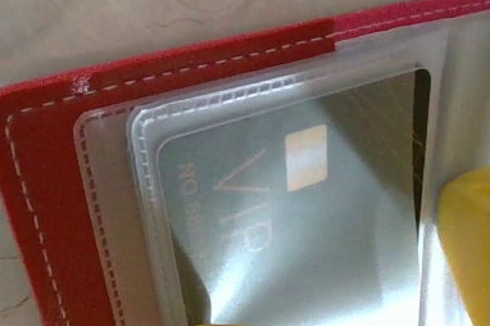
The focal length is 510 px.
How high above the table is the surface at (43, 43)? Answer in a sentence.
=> Its height is 0.0 centimeters.
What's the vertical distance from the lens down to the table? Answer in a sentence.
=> The camera is at 7.7 centimeters.
